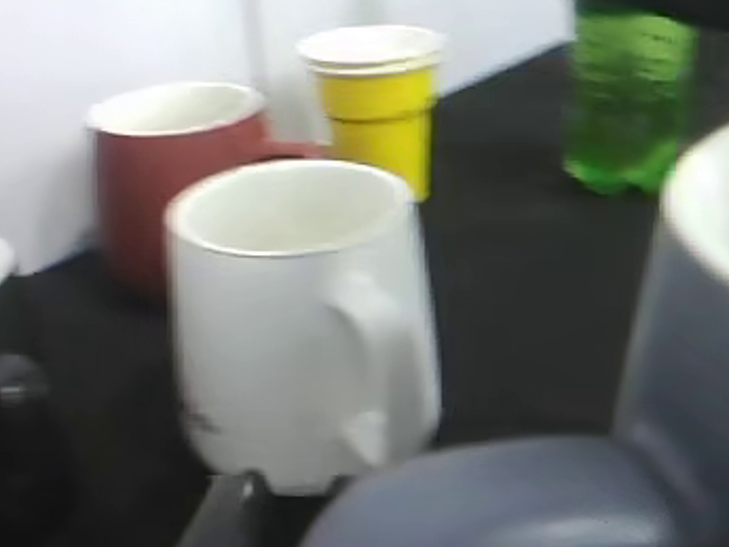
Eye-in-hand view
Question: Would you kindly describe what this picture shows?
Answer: The picture shows a white mug, a red mug, a blue-grey mug, a yellow cup and a green bottle on a dark surface near a white wall.

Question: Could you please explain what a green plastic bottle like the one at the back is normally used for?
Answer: It is normally used for holding a drink.

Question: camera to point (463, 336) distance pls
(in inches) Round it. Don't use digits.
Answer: seventeen inches

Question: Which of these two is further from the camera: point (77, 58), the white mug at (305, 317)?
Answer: point (77, 58)

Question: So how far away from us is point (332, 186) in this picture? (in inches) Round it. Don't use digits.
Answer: fifteen inches

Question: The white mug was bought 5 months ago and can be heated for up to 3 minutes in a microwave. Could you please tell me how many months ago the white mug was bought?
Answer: The white mug was bought 5 months ago.

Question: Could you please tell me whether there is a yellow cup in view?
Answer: Yes, there is a yellow cup standing behind the mugs.

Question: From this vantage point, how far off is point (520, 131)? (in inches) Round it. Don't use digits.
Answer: twenty-six inches

